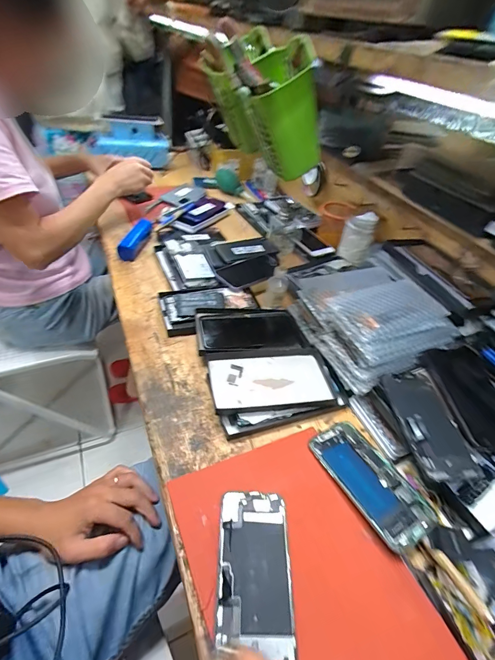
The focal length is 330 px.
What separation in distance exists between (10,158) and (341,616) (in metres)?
0.747

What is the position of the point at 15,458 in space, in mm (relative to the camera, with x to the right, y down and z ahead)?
(-701, 388, 1002)

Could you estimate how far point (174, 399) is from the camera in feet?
1.506

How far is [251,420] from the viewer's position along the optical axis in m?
0.435

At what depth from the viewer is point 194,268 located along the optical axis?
663 millimetres

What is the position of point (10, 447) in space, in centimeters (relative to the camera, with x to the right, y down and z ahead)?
(-72.7, 36.0, 101.8)

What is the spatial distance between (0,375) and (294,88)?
2.738 feet

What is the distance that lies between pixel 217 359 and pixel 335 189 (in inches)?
21.86

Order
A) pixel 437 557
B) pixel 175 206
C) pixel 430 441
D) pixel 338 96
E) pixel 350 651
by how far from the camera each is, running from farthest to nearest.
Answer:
1. pixel 175 206
2. pixel 338 96
3. pixel 430 441
4. pixel 437 557
5. pixel 350 651

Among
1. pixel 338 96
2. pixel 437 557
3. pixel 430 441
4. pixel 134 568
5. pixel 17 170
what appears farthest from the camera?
pixel 338 96

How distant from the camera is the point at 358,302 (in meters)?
0.481

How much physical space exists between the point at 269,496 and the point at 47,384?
112.9cm

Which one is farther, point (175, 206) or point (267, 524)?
point (175, 206)

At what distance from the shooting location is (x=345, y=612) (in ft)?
1.015

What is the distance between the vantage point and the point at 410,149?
599 mm

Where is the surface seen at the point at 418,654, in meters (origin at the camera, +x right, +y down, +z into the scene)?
(0.150, 0.284, 0.291)

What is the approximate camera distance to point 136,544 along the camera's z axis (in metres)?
0.430

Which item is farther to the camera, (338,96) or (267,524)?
(338,96)

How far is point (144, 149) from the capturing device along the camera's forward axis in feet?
3.413

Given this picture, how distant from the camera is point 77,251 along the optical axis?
816mm

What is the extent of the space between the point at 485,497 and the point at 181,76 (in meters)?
1.395

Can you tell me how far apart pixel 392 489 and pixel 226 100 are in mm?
537
